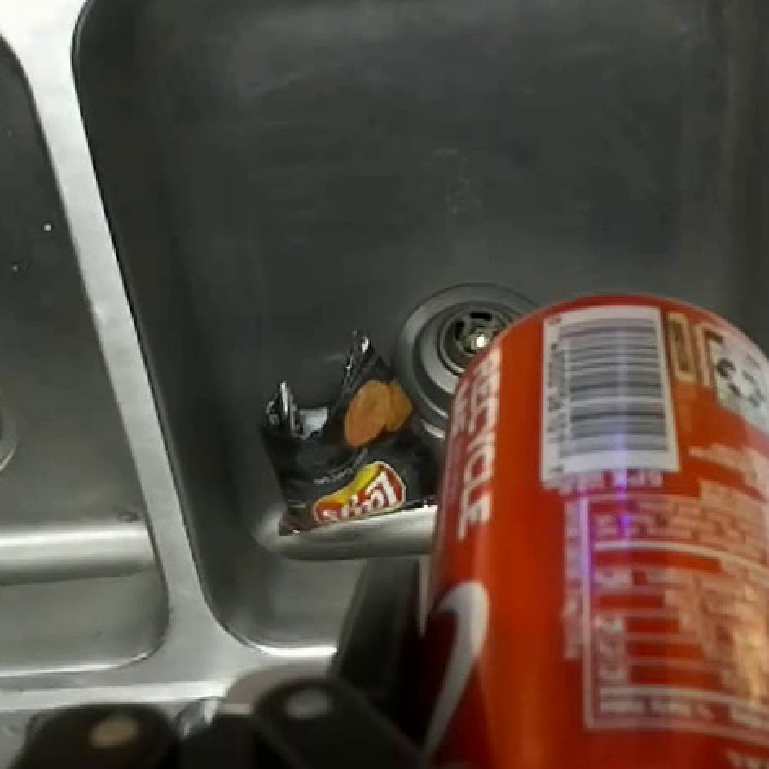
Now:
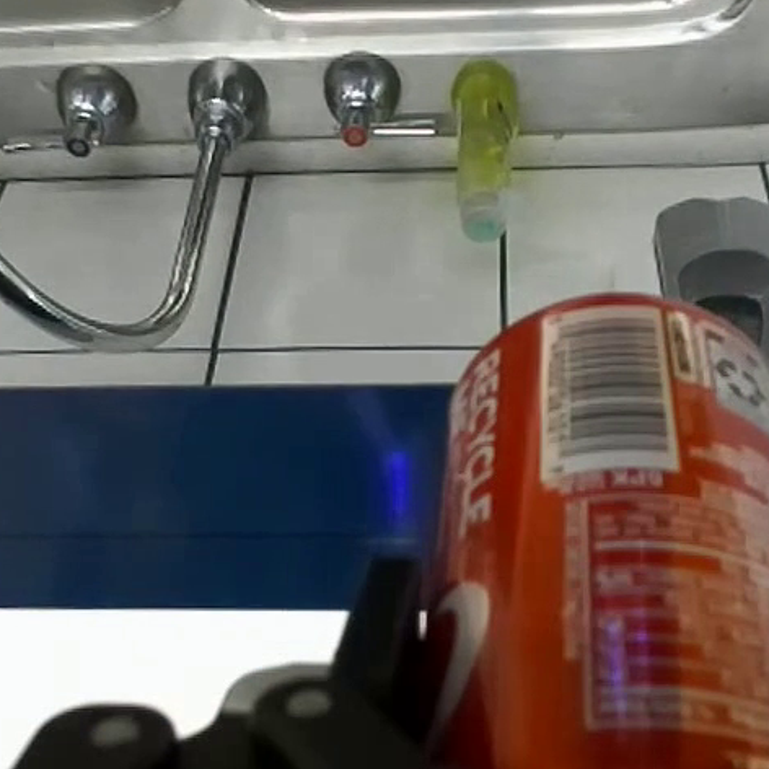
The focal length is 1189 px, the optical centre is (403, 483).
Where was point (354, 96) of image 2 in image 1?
hidden
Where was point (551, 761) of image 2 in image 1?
moved
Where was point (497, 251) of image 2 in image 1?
out of view
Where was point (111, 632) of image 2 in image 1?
out of view
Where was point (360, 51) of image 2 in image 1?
hidden
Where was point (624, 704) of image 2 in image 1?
moved
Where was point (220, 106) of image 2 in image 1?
hidden
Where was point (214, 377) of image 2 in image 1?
out of view
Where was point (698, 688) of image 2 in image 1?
moved
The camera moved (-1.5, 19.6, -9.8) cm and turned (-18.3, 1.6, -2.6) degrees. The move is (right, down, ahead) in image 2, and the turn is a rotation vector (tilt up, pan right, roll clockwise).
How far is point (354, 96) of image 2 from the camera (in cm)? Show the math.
Same point in image 1: hidden, so can't triangulate
Estimated depth ≈ 87.9 cm
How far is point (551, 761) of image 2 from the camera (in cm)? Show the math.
Same point in image 1: it moved, so can't triangulate
Estimated depth ≈ 12.4 cm
